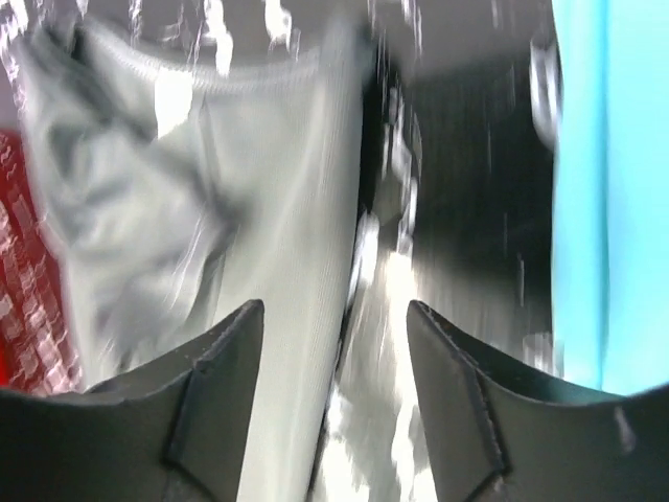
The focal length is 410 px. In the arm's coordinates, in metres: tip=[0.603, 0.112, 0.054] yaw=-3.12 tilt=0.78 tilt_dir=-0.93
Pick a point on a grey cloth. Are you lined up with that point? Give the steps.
Grey cloth: pixel (216, 209)
Where the gripper would land if lowered vertically: (374, 281)
Error right in the picture ≈ -0.080 m
Error up in the picture ≈ 0.027 m
Picture right, in the arm's axes = (cos(yaw), sin(yaw)) = (cos(-3.12), sin(-3.12)) = (-1.000, -0.022)
Picture up, in the arm's axes = (-sin(yaw), cos(yaw)) = (0.022, -1.000)
Move = error right · picture right + error up · picture up = -0.080 · (-1.000, -0.022) + 0.027 · (0.022, -1.000) = (0.081, -0.025) m
Goal = tip + move = (0.603, 0.112) + (0.081, -0.025) = (0.684, 0.087) m
Distance to move = √(0.081² + (-0.025)²) = 0.085 m
Lined up (within 0.02 m)? 0.085 ≥ 0.02, so no
